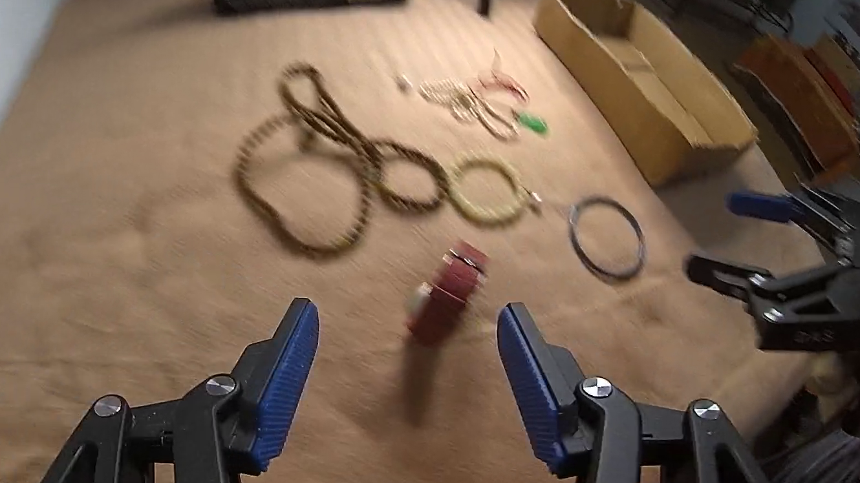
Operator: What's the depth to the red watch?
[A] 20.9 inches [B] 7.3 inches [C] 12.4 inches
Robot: [B] 7.3 inches
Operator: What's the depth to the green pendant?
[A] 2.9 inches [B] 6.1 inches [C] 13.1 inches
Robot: [C] 13.1 inches
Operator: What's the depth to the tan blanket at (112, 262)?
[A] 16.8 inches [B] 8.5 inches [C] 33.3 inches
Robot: [B] 8.5 inches
